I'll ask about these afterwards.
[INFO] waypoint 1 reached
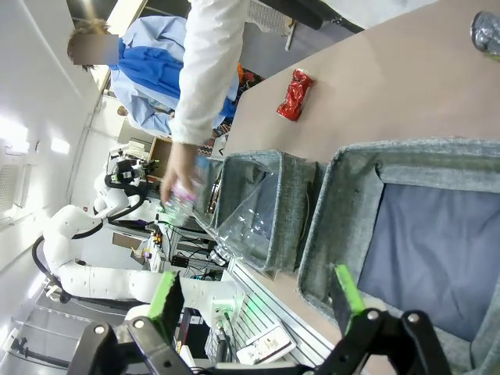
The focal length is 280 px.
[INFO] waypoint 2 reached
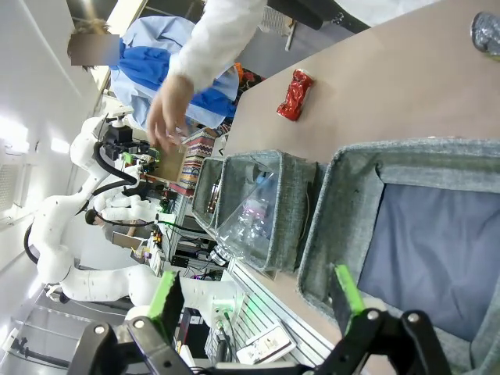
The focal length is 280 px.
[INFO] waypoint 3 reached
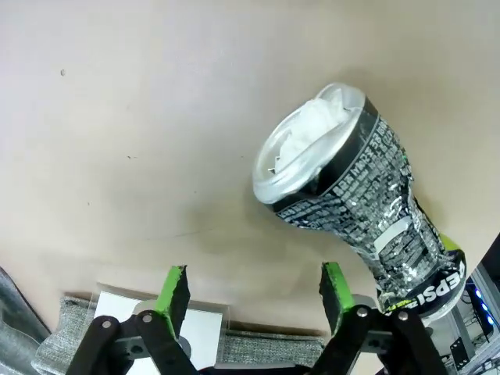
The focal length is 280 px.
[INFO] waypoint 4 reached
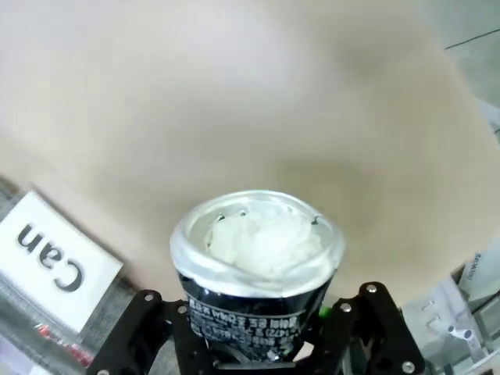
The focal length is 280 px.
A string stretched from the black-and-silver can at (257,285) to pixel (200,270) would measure 0.7 inches.
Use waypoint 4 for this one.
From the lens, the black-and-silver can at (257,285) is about 3.0 inches away.
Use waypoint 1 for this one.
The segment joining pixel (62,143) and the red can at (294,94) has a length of 183.7 inches.
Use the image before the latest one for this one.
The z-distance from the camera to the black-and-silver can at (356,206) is 3.5 inches.
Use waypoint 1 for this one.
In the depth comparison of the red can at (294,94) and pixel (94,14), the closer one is the red can at (294,94).
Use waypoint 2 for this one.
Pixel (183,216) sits 93.2 inches from the camera.
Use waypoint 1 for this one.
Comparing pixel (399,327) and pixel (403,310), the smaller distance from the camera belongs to pixel (399,327).
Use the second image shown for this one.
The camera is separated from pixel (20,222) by 109.3 inches.
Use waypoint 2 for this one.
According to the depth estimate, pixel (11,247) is 100.4 inches from the camera.
